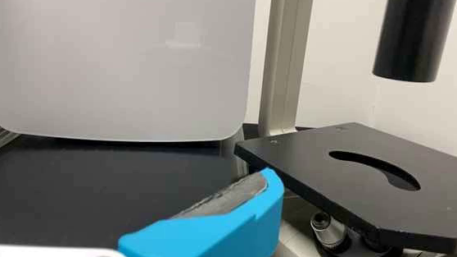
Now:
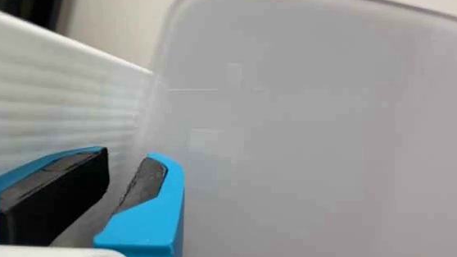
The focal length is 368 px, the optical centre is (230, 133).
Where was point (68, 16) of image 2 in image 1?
out of view
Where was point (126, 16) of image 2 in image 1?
out of view
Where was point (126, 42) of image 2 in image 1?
out of view
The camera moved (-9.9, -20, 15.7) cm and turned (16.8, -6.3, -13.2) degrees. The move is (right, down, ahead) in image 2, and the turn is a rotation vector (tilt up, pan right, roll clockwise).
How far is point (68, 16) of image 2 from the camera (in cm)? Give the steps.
Match in image 1: out of view, so can't triangulate
Depth by eye ≈ 67.2 cm
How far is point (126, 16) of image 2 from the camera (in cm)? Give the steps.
Match in image 1: out of view, so can't triangulate
Depth by eye ≈ 65.3 cm
